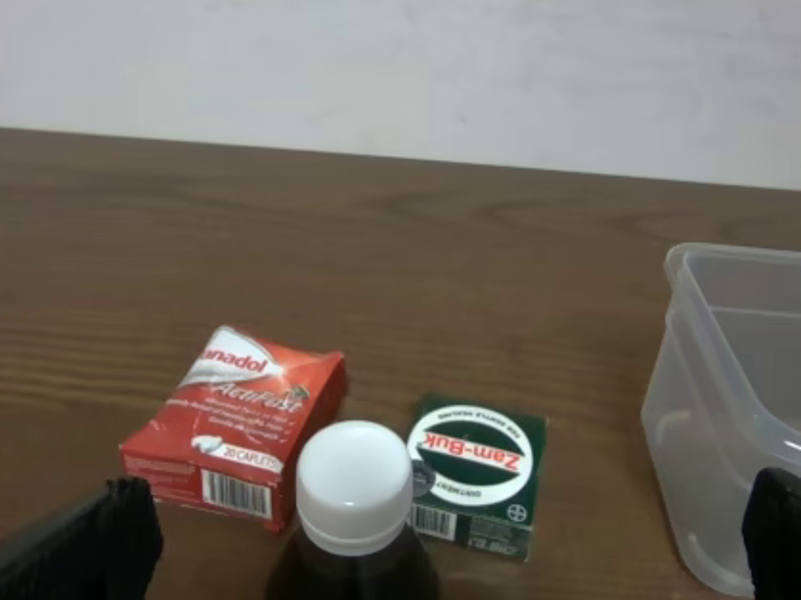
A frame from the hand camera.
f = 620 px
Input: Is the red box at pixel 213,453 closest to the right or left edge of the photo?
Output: left
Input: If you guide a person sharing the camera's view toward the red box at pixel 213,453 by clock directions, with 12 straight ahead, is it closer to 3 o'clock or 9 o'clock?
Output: 9 o'clock
